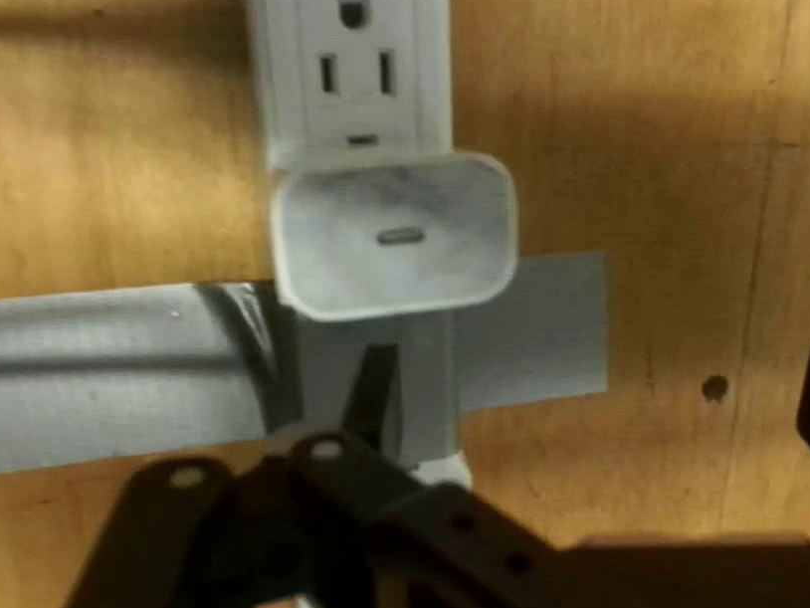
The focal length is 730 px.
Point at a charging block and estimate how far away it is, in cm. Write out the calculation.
Pixel: (398, 262)
Endpoints: (273, 252), (517, 223)
Size in pixels = sqrt((517 - 273)^2 + (252 - 223)^2) = 246 px
Real size ≈ 4.6 cm
Depth = focal length * real size / size in pixels = 730 * 4.6 / 246 = 13.7 cm
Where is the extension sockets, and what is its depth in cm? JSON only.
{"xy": [359, 107], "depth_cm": 16.4}
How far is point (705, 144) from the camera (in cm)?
21.9
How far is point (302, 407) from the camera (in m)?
0.184
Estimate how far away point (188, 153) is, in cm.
18.3
